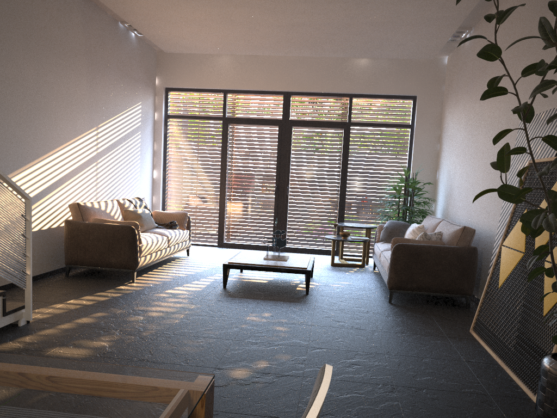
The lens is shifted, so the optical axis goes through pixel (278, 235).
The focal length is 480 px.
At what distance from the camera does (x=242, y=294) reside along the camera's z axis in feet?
18.0

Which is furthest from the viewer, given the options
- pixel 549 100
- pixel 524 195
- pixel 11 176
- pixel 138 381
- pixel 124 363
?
pixel 11 176

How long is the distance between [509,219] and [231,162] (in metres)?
5.66

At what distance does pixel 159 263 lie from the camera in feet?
23.3

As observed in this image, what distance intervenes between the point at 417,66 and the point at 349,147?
5.81 ft

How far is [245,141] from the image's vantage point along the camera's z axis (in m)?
8.93

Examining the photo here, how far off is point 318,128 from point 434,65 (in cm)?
223

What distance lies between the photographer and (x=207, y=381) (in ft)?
4.49

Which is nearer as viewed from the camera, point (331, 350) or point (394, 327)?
point (331, 350)

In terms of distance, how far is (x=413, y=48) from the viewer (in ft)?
24.1

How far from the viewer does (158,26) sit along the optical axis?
6.95m

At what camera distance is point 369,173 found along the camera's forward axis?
8.73m

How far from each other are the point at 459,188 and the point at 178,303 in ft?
14.1

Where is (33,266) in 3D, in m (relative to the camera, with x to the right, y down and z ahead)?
(-2.82, 0.36, 5.54)

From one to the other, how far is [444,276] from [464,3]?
10.2 ft

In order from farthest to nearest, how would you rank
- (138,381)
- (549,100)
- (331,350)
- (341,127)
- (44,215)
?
(341,127) > (44,215) > (549,100) > (331,350) > (138,381)

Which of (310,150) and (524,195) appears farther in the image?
(310,150)

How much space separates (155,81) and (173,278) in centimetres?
441

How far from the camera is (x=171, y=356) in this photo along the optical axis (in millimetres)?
3473

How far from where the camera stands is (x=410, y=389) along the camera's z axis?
3.11 m

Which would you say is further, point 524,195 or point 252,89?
point 252,89

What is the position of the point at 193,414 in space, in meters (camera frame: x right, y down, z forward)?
(-0.24, 0.49, 1.33)

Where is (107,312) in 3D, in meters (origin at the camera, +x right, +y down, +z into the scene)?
(-1.59, 0.71, 4.49)
